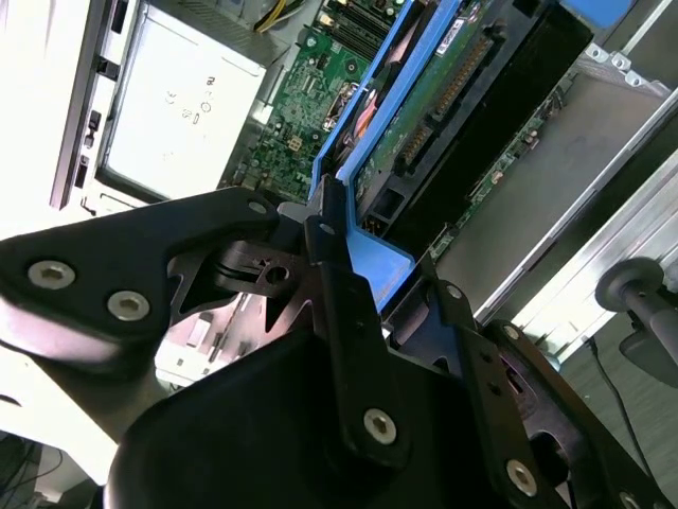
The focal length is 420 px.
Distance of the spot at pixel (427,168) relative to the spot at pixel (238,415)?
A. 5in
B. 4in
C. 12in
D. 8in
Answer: B. 4in
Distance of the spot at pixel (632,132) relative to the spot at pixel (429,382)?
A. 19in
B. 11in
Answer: B. 11in
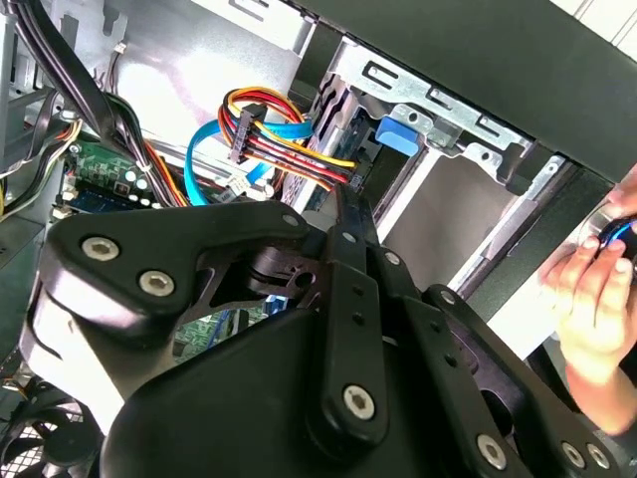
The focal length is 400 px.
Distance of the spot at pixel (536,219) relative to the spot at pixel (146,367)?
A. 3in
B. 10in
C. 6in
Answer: C. 6in
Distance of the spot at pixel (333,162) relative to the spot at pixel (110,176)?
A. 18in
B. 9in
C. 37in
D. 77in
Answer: B. 9in
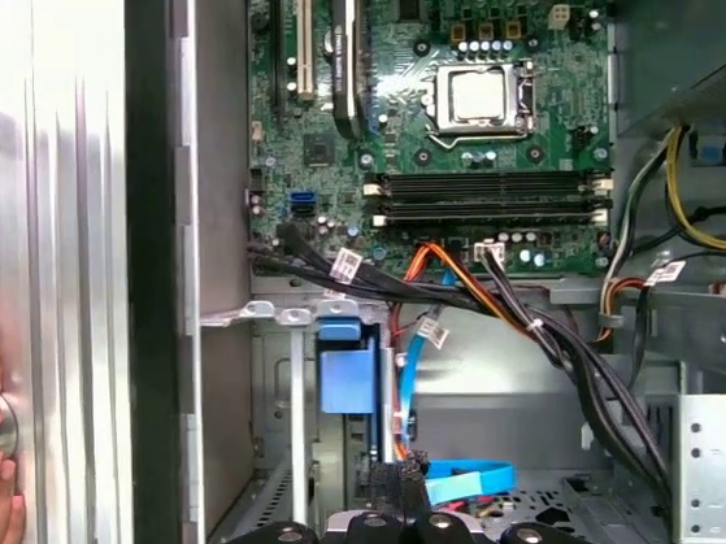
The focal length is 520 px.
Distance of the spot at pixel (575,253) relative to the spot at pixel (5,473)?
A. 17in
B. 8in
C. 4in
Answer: A. 17in
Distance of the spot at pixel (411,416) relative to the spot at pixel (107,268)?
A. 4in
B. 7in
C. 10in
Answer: C. 10in
